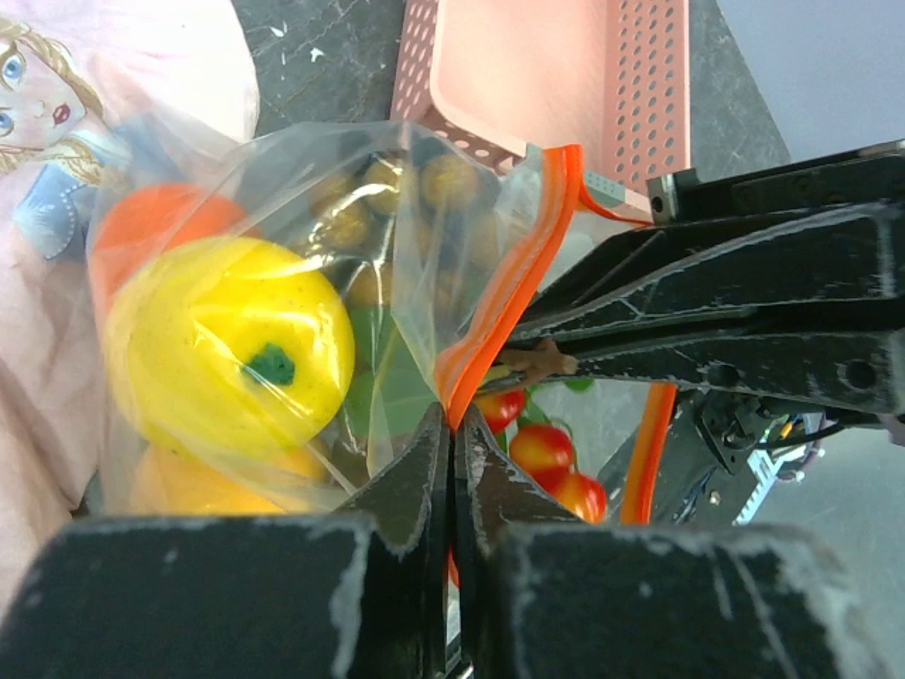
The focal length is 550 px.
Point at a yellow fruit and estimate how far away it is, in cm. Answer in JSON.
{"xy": [231, 347], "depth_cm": 18.2}
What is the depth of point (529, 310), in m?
0.182
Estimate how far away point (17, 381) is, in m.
0.224
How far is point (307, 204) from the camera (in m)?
0.216
